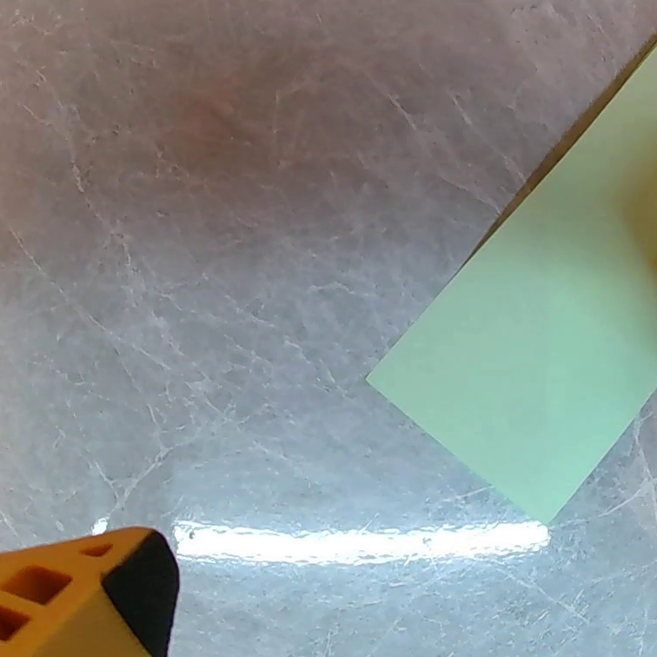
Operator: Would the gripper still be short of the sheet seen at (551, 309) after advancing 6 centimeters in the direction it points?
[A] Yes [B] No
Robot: A
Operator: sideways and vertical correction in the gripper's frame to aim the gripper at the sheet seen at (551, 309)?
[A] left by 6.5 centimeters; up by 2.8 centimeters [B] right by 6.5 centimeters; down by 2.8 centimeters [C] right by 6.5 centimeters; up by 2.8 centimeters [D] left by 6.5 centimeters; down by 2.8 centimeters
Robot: B
